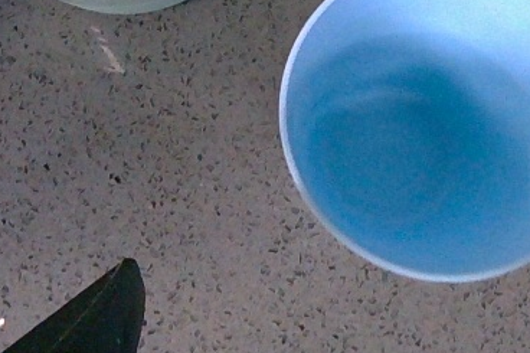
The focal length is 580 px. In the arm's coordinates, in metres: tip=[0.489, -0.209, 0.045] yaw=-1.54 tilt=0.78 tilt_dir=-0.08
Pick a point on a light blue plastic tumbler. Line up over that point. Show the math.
Light blue plastic tumbler: at (447, 121)
Spot straight below the gripper: (303, 294)
Gap right in the picture ~ 0.051 m
Gap up in the picture ~ 0.062 m
Picture right, in the arm's axes = (cos(yaw), sin(yaw)) = (cos(-1.54), sin(-1.54)) = (0.031, -1.000)
Picture up, in the arm's axes = (-sin(yaw), cos(yaw)) = (1.000, 0.031)
Move = gap right * picture right + gap up * picture up = 0.051 * (0.031, -1.000) + 0.062 * (1.000, 0.031) = (0.064, -0.049) m
Goal = tip + move = (0.489, -0.209) + (0.064, -0.049) = (0.553, -0.258) m
Distance to move = sqrt(0.064**2 + (-0.049)**2) = 0.081 m
Lined up to begin with (within 0.02 m)? 0.081 >= 0.02, so no
